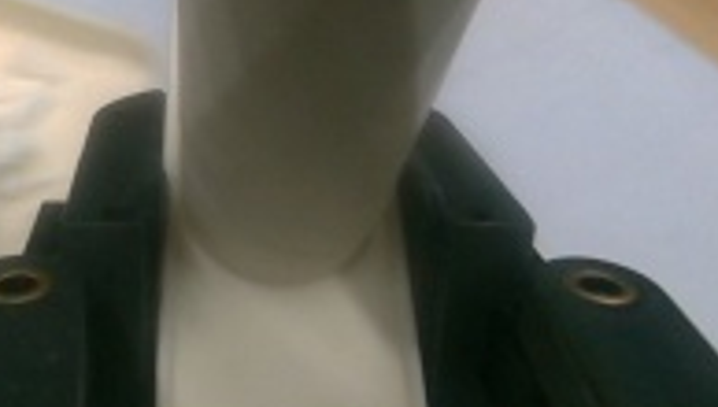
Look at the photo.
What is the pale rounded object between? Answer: It is between the two dark gripper fingers.
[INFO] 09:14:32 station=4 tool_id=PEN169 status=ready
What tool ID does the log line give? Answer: The log line gives the tool ID as PEN169.
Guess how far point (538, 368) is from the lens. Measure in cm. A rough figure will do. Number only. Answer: 8
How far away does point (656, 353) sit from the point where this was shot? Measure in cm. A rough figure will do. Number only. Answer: 7
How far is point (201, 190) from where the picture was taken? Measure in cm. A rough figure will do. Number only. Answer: 8
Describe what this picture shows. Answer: A blurry close-up shows a smooth, pale, rounded object between two dark gripper fingers with brass-coloured rings, above a pale surface.
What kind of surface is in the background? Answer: A pale, whitish-blue surface
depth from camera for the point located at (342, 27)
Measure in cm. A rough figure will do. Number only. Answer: 6
